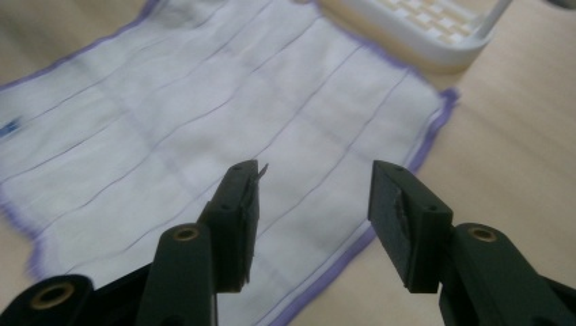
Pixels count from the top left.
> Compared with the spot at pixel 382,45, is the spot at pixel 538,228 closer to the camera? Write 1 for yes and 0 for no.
1
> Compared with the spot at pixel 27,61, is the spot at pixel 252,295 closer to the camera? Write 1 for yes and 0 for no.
1
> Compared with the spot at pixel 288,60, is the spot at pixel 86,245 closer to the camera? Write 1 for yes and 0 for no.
1
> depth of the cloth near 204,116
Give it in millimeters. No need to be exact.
Approx. 209 mm.
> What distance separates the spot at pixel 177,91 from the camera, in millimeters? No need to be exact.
Approx. 218 mm.
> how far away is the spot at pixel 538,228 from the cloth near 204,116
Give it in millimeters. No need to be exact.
Approx. 224 mm.
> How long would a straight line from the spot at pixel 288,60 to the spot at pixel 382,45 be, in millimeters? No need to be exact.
Approx. 79 mm.
